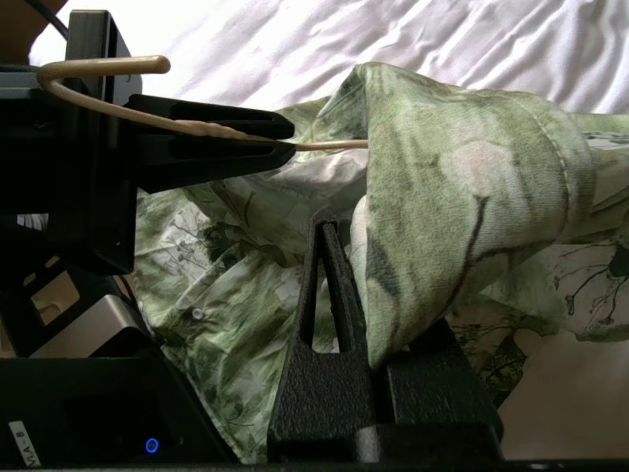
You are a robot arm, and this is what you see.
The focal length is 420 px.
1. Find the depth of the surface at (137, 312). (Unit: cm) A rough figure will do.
53 centimetres
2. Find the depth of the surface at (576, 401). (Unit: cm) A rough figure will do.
34 centimetres
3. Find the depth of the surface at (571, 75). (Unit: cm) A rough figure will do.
39 centimetres
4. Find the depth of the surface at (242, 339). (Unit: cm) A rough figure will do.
42 centimetres
